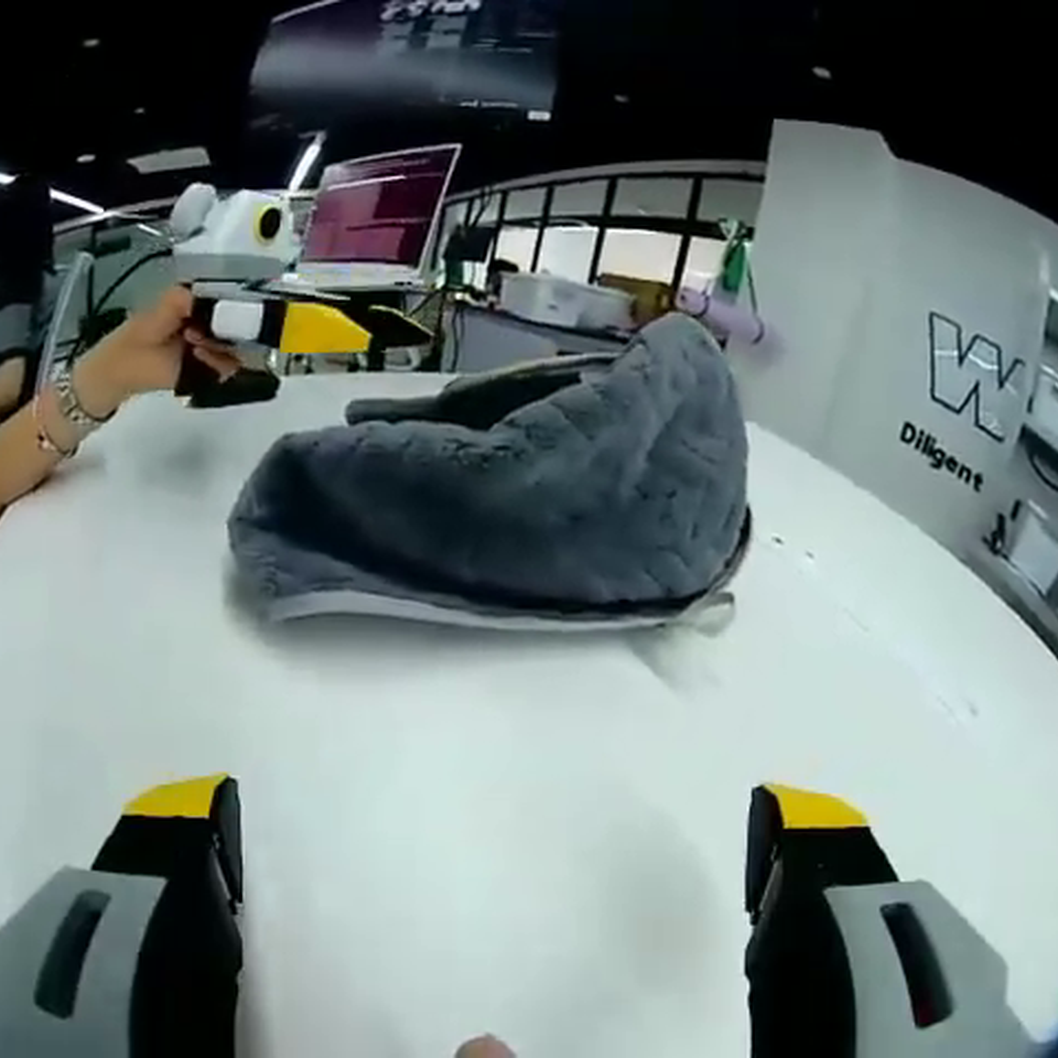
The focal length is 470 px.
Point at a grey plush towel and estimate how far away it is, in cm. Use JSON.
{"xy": [558, 490], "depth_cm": 17.6}
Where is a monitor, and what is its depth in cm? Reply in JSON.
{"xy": [375, 210], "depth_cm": 59.1}
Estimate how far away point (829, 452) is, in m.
1.957
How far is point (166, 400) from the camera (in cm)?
41.2
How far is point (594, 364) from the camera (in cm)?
19.2
